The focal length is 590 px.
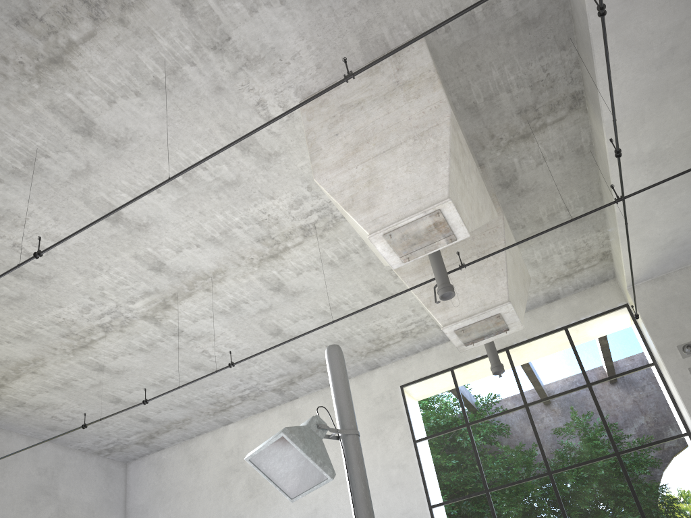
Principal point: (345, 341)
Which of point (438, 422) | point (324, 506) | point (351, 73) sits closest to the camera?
point (351, 73)

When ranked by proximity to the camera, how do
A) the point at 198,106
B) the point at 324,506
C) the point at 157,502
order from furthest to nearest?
the point at 157,502, the point at 324,506, the point at 198,106

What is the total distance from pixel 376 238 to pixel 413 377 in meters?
9.23

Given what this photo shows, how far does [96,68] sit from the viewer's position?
25.0 feet

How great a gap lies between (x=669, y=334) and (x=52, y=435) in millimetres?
15927

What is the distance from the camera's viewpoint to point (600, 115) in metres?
8.87

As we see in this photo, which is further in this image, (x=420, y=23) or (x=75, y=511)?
(x=75, y=511)

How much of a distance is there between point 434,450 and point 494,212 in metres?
21.6

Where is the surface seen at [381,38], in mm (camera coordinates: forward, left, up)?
(7927, -483, 4049)

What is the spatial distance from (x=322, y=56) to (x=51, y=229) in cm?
535

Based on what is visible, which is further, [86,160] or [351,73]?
[86,160]

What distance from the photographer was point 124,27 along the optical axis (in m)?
7.22

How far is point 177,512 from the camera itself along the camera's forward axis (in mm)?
17728

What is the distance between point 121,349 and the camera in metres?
13.4

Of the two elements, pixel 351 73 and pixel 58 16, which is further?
pixel 58 16

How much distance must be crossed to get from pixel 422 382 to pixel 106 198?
71.7 ft

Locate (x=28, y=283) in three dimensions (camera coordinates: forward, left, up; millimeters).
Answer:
(10983, 5871, 1071)

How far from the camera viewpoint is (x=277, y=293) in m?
12.6

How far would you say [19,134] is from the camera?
27.1 ft

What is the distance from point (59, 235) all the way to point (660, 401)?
97.8 feet

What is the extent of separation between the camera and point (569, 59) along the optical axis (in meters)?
8.73

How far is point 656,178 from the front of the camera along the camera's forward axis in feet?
33.6

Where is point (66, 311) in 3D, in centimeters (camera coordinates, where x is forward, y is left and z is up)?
(1190, 560, 61)
